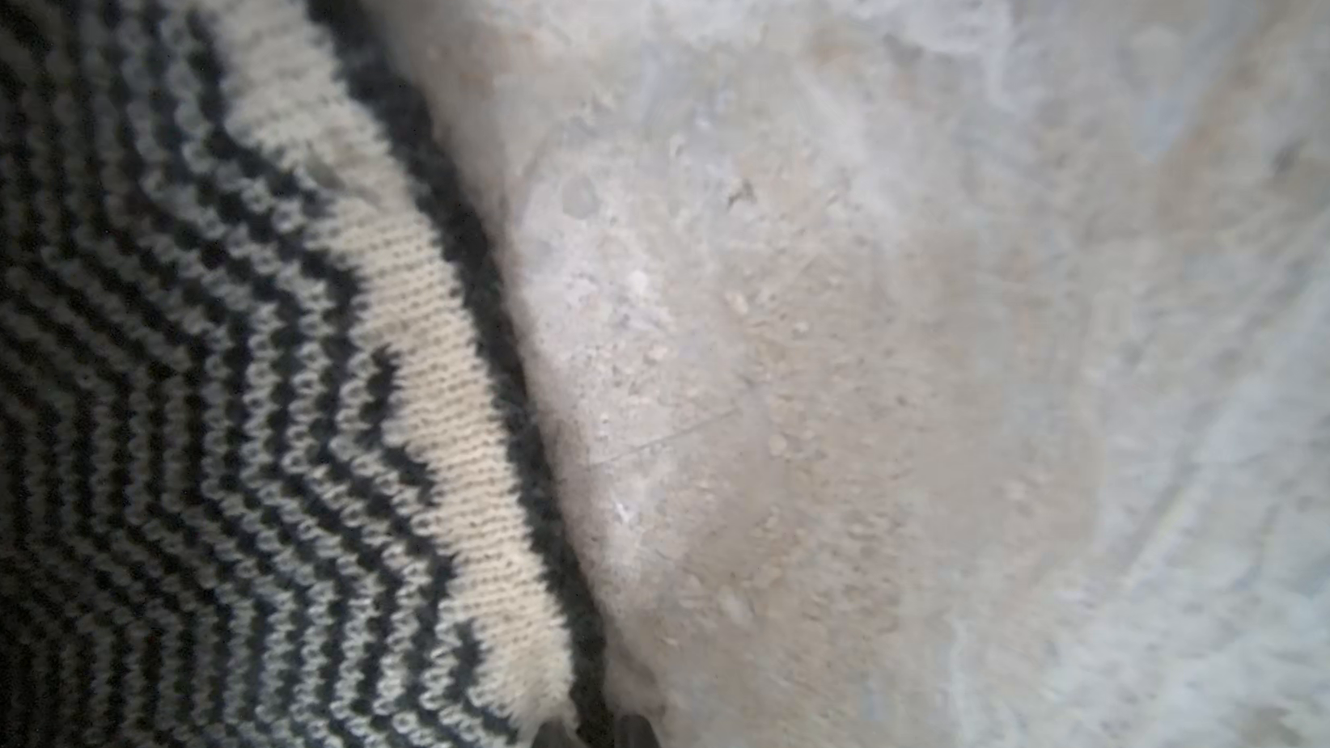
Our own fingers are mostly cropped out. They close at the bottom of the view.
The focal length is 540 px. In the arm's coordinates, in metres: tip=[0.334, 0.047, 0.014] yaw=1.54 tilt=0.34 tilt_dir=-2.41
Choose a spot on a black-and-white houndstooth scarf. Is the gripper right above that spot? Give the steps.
Black-and-white houndstooth scarf: pixel (218, 620)
Going straight down, the gripper lands at: (596, 737)
Error right in the image: about -0.069 m
Error up in the image: about 0.016 m
Image right, in the arm's axes = (cos(yaw), sin(yaw)) = (cos(1.54), sin(1.54)) = (0.031, 1.000)
Image up, in the arm's axes = (-sin(yaw), cos(yaw)) = (-1.000, 0.031)
Move = error right * image right + error up * image up = -0.069 * (0.031, 1.000) + 0.016 * (-1.000, 0.031) = (-0.018, -0.069) m
New position = tip + move = (0.334, 0.047) + (-0.018, -0.069) = (0.316, -0.022) m
Length of the move = sqrt((-0.018)^2 + (-0.069)^2) = 0.071 m
Lined up (within 0.02 m)? 0.071 >= 0.02, so no
